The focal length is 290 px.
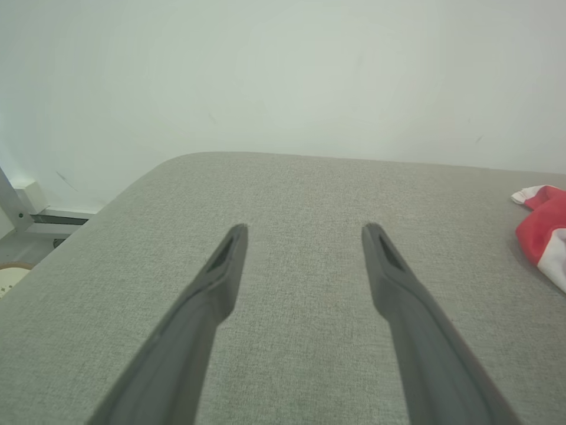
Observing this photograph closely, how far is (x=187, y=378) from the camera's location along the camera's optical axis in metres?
0.064

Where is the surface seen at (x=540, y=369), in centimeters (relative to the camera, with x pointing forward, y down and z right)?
(18.3, 11.4, 18.6)

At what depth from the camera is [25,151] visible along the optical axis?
81.7 cm

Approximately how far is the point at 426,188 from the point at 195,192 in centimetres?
31.6

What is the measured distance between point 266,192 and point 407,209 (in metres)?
0.179

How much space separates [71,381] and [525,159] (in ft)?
2.689

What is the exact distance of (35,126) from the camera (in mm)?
769

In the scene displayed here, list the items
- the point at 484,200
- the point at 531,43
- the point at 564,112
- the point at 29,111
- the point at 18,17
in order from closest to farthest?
the point at 484,200 → the point at 531,43 → the point at 564,112 → the point at 18,17 → the point at 29,111

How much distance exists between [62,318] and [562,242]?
437 millimetres

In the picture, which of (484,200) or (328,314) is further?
(484,200)

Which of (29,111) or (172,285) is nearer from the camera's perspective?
(172,285)

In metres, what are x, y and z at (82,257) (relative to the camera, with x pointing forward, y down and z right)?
(0.304, 0.047, -0.210)

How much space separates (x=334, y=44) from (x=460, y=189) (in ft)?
1.214

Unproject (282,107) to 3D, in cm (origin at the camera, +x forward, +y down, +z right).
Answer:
(62.9, -22.8, -0.2)

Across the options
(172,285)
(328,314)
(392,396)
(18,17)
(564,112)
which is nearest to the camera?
(392,396)

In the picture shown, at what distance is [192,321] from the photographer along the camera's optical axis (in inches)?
2.85

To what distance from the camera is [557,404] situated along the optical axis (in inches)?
6.53

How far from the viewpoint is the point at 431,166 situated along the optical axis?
45.3 cm

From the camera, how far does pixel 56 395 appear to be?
0.185 metres

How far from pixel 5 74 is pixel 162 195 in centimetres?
67.7

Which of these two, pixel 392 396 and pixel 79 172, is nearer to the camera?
pixel 392 396

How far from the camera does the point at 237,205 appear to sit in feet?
1.172

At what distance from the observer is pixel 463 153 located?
0.608m
